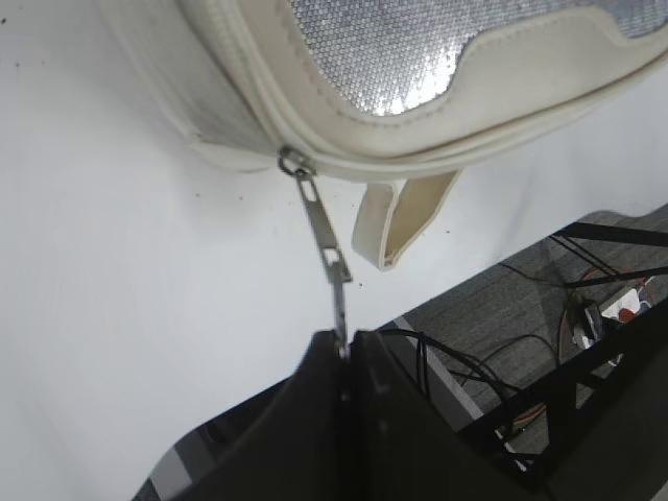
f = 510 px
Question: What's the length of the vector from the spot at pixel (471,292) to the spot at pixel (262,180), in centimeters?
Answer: 127.4 centimeters

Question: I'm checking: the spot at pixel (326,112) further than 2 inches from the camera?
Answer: yes

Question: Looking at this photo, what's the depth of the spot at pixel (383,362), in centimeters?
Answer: 10.0 centimeters

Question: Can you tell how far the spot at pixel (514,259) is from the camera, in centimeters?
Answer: 151.8 centimeters

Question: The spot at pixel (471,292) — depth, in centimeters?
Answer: 146.1 centimeters

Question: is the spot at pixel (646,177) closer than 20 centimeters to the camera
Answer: no

